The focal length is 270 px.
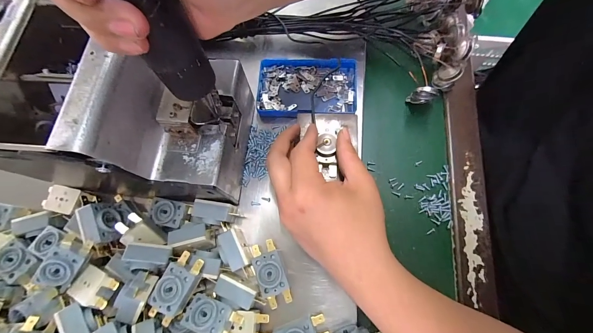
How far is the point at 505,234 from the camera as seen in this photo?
10.95 inches

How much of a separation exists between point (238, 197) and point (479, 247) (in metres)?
0.258

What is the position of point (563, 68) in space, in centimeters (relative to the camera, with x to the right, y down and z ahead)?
(23.9, -8.8, 23.9)

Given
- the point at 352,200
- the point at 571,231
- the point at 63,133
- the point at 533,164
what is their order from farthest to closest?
the point at 533,164 > the point at 571,231 > the point at 352,200 > the point at 63,133

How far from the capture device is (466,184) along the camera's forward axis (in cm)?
29.9

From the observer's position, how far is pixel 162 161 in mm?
218

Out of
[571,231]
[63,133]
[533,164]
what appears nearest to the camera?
[63,133]

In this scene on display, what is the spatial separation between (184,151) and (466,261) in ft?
0.968

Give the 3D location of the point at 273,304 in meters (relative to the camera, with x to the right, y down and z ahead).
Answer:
(-0.021, 0.127, 0.245)

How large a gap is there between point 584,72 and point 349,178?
21.5 cm

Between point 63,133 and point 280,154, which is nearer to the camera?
point 63,133

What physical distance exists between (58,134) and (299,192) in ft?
0.513

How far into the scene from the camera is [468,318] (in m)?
0.226

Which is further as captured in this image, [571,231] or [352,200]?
[571,231]

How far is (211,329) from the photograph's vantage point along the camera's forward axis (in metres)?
0.212

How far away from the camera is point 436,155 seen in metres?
0.312

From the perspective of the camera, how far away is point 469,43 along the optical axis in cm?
28.1

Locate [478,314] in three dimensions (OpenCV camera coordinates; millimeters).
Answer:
(160, 131, 234)

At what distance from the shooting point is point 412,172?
30.7cm

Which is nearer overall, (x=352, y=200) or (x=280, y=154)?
(x=352, y=200)

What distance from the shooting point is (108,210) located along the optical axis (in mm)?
254

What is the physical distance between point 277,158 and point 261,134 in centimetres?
8.2

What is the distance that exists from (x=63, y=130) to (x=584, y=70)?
0.390 meters
